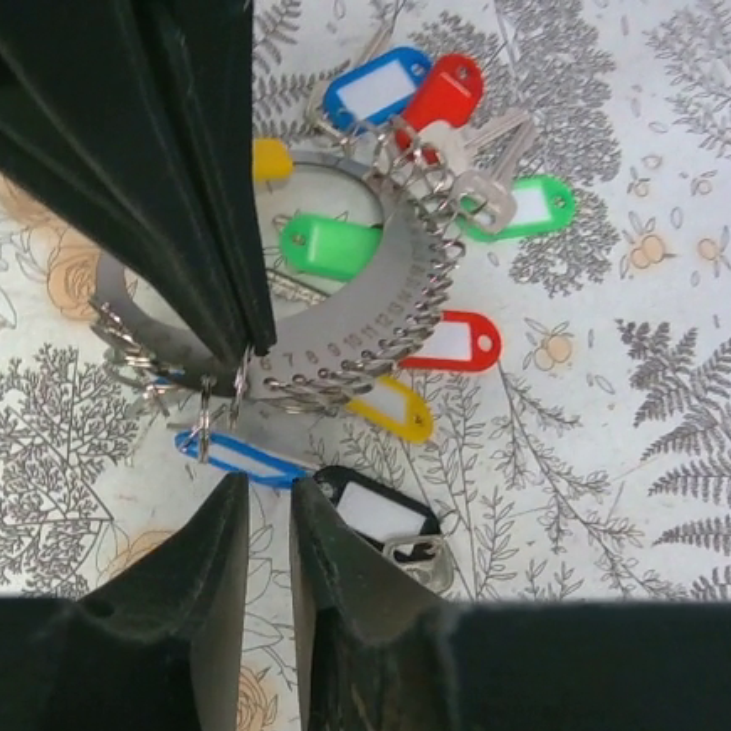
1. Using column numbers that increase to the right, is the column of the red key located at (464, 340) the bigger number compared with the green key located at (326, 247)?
yes
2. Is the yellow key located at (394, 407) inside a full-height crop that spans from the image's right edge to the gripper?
yes
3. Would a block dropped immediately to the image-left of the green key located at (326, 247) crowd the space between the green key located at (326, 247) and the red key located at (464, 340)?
no
